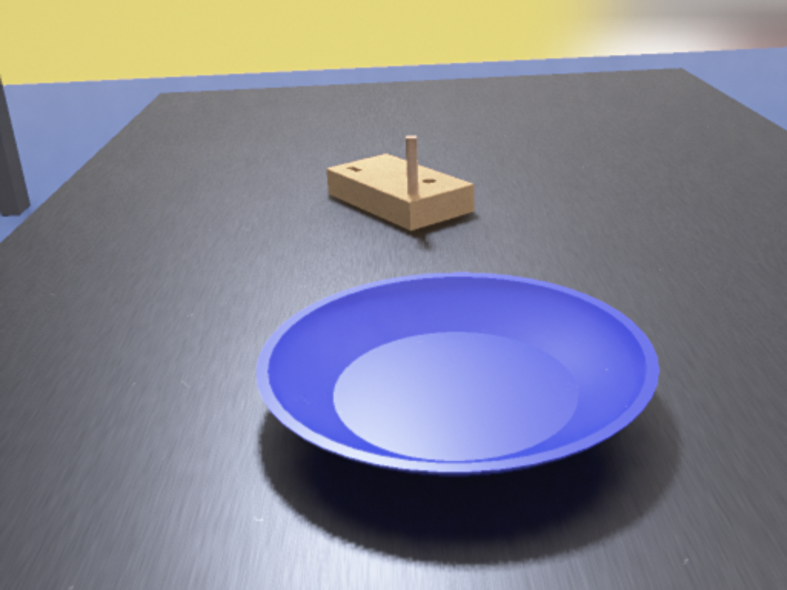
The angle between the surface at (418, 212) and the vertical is 0 degrees.
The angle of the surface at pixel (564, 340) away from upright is 61 degrees.
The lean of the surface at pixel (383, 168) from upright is 90 degrees.
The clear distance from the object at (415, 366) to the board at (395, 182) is 11 cm.
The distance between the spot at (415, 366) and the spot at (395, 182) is 21 cm.
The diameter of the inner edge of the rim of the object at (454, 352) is 15 cm.
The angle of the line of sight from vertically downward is 65 degrees.
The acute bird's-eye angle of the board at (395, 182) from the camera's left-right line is 54 degrees.
